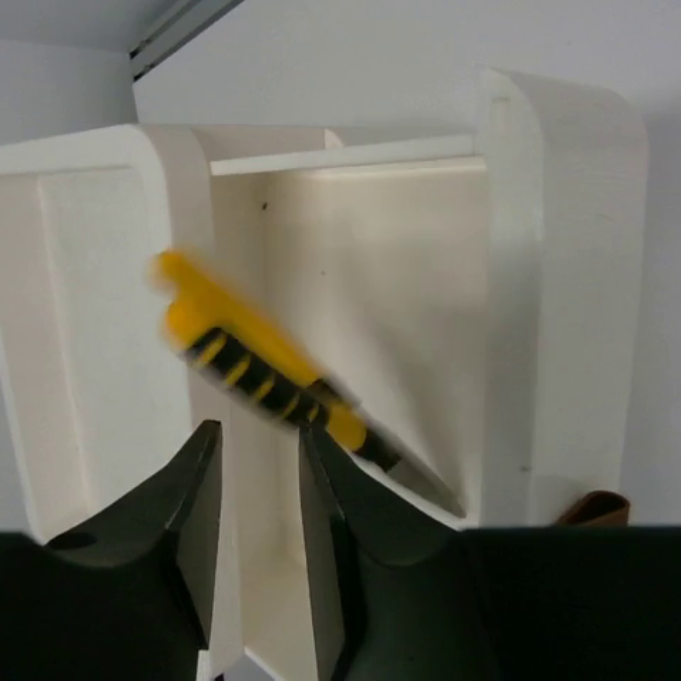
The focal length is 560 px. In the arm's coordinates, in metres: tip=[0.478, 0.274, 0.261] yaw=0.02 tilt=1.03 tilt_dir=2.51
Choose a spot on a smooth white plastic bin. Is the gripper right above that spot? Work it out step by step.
Smooth white plastic bin: pixel (509, 232)
Where the gripper would land: (652, 295)
Offset right in the picture ≈ 0.035 m, after correcting for the viewing angle (in raw pixels, the point is left of the landing spot)
Offset up in the picture ≈ 0.050 m
Picture right, in the arm's axes = (cos(yaw), sin(yaw)) = (cos(0.02), sin(0.02)) = (1.000, 0.020)
Picture up, in the arm's axes = (-sin(yaw), cos(yaw)) = (-0.020, 1.000)
Move = offset right × picture right + offset up × picture up = 0.035 × (1.000, 0.020) + 0.050 × (-0.020, 1.000) = (0.034, 0.051) m
Goal = tip + move = (0.478, 0.274) + (0.034, 0.051) = (0.512, 0.325) m
Distance to move = √(0.034² + 0.051²) = 0.061 m
Lined up (within 0.02 m)? 0.061 ≥ 0.02, so no
